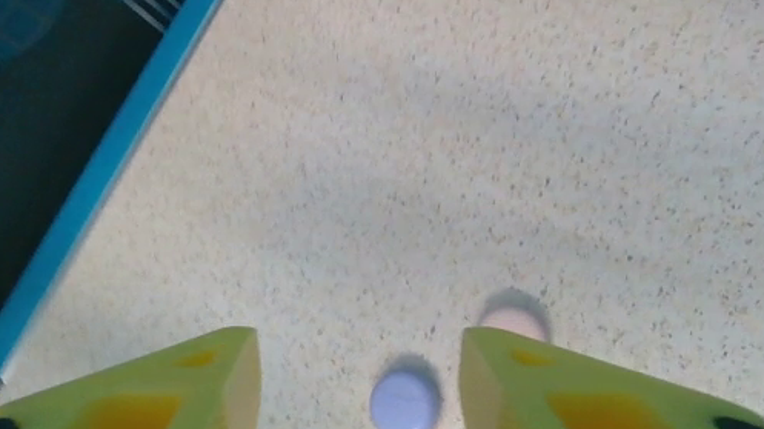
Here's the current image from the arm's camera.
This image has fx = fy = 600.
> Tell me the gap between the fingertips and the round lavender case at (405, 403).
0.362 meters
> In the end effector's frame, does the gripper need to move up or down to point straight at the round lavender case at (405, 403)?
down
